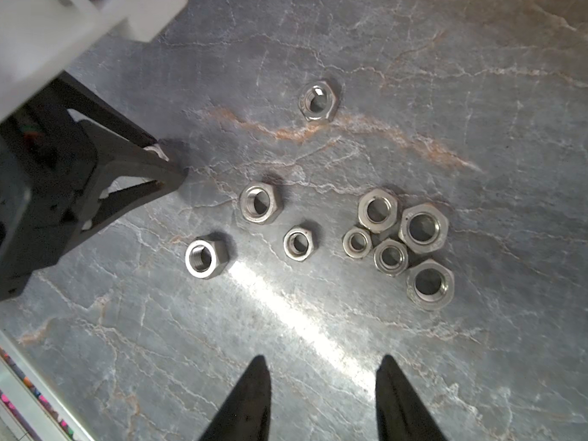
Q: Calculate the tool-frame translation, excluding approach, that aligns the gripper with the nut at 425,223. Answer in a sentence.
A: The gripper is lined up with the nut at 425,223 once it moves 5.7cm right and 1.2cm up.
Q: Along the approach axis only, how far from the fingertips to the nut at 425,223? Answer in a sentence.
A: Along the gripper's pointing direction, the nut at 425,223 lies ahead of the fingertips by 7.6cm.
